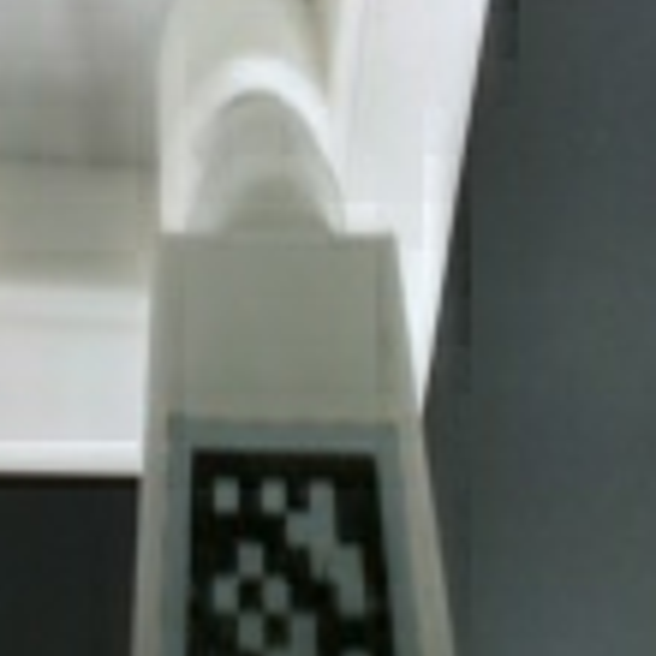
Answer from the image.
From this vantage point, how far off is pixel 396,56 (inches)? -> 6.5 in.
Estimate how far pixel 635,158 lies from pixel 396,56 in the physical scene. [inches] -> 3.0 in.
how far between pixel 265,14 and pixel 330,158
[inches] -> 0.7 in.
